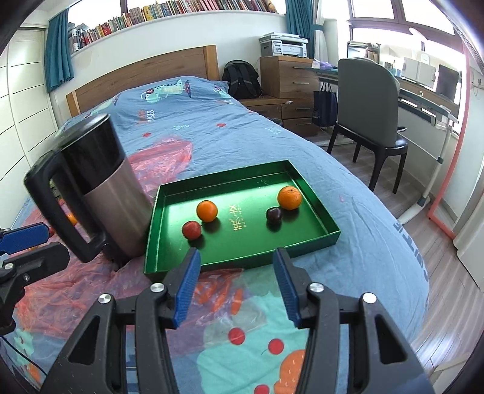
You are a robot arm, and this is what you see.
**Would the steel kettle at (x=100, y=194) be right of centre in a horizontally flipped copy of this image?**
yes

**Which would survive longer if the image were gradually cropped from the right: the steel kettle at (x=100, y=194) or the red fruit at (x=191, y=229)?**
the steel kettle

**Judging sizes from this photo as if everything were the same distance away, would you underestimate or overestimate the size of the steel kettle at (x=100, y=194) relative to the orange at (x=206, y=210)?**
overestimate

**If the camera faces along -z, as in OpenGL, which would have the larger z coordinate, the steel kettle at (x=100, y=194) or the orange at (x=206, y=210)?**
the steel kettle

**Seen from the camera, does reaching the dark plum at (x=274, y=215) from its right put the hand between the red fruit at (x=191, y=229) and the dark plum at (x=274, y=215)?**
no

